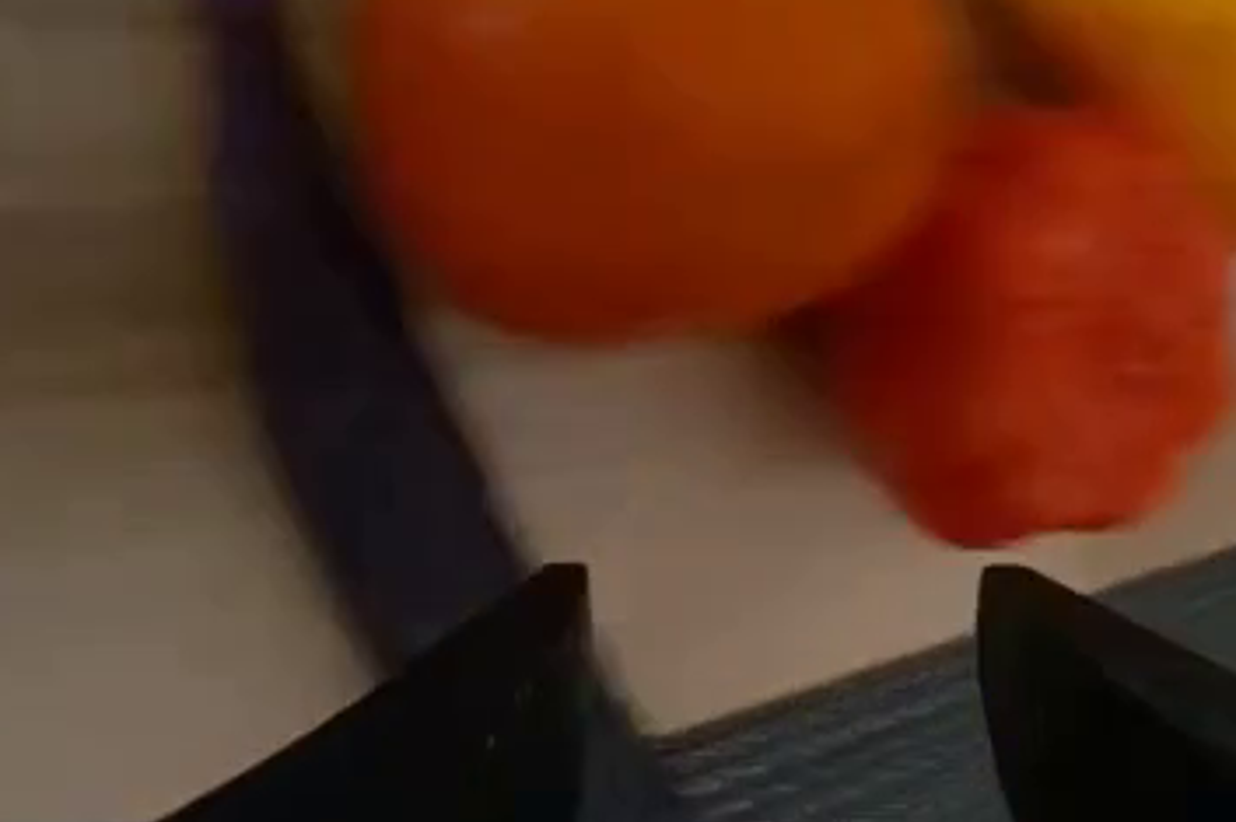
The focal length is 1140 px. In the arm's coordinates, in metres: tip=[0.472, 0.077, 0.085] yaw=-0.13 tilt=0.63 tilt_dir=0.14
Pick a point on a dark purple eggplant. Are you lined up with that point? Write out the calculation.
Dark purple eggplant: at (341, 379)
Going straight down, the gripper lands at: (502, 488)
Error right in the image ~ -0.021 m
Error up in the image ~ 0.017 m
Image right, in the arm's axes = (cos(yaw), sin(yaw)) = (cos(-0.13), sin(-0.13)) = (0.992, -0.130)
Image up, in the arm's axes = (-sin(yaw), cos(yaw)) = (0.130, 0.992)
Move = error right * image right + error up * image up = -0.021 * (0.992, -0.130) + 0.017 * (0.130, 0.992) = (-0.019, 0.020) m
Goal = tip + move = (0.472, 0.077) + (-0.019, 0.020) = (0.453, 0.097) m
Length of the move = sqrt((-0.019)**2 + 0.020**2) = 0.028 m
Lined up (within 0.02 m)? 0.028 >= 0.02, so no
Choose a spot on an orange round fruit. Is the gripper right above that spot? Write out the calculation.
Orange round fruit: at (639, 64)
Going straight down, the gripper lands at: (502, 488)
Error right in the image ~ -0.003 m
Error up in the image ~ 0.054 m
Image right, in the arm's axes = (cos(yaw), sin(yaw)) = (cos(-0.13), sin(-0.13)) = (0.992, -0.130)
Image up, in the arm's axes = (-sin(yaw), cos(yaw)) = (0.130, 0.992)
Move = error right * image right + error up * image up = -0.003 * (0.992, -0.130) + 0.054 * (0.130, 0.992) = (0.004, 0.054) m
Goal = tip + move = (0.472, 0.077) + (0.004, 0.054) = (0.476, 0.131) m
Length of the move = sqrt(0.004**2 + 0.054**2) = 0.054 m
Lined up (within 0.02 m)? 0.054 >= 0.02, so no
